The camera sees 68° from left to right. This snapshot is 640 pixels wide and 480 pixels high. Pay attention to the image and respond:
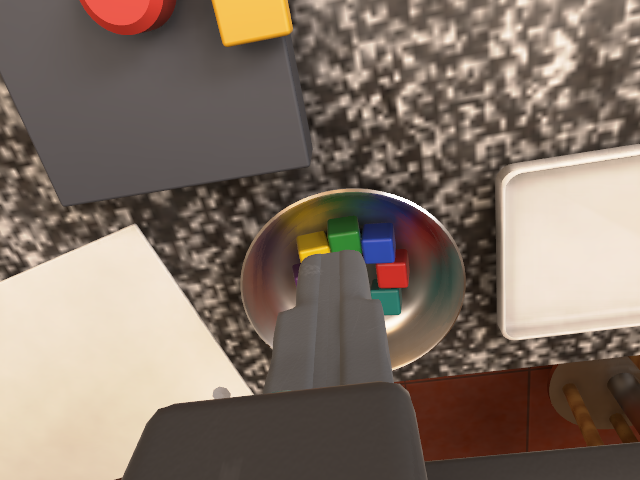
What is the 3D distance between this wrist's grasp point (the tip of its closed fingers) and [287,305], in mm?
155

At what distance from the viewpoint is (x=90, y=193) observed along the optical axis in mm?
258

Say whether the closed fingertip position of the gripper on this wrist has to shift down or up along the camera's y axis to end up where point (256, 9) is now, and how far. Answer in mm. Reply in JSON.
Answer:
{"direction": "up", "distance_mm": 111}

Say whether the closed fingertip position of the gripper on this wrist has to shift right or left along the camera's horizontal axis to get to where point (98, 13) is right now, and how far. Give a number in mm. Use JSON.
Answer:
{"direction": "left", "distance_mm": 96}

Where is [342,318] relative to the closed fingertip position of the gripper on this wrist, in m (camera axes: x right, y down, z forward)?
(0.000, 0.003, -0.040)

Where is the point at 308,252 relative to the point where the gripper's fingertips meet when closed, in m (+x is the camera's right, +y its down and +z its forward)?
(-0.012, -0.009, 0.114)

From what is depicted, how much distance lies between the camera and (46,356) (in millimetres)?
349

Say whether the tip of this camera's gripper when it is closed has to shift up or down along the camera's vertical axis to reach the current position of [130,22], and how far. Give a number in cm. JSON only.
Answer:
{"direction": "up", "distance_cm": 10.5}

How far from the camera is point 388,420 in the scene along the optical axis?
0.049 meters

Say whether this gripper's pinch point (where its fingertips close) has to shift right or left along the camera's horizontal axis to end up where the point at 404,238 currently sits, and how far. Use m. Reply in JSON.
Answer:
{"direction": "right", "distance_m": 0.045}

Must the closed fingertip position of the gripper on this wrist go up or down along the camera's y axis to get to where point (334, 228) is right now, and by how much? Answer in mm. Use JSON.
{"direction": "up", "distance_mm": 22}

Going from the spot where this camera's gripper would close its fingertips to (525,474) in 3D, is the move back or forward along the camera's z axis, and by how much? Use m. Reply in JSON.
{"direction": "back", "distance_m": 0.093}

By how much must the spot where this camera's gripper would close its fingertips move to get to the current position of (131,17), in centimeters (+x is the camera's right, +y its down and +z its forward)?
(-8.3, -10.7, 3.7)

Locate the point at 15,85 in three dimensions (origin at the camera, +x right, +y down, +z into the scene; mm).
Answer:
(-148, -75, 232)

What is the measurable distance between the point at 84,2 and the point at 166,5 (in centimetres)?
3.2

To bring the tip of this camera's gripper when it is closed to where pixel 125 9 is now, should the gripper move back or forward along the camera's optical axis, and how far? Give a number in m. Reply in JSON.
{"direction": "forward", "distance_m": 0.035}

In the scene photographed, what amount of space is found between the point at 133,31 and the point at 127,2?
0.011 meters

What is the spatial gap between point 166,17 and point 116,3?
0.89 inches

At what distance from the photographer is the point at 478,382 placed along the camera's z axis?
1568mm

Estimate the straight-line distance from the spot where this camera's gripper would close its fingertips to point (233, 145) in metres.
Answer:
0.118
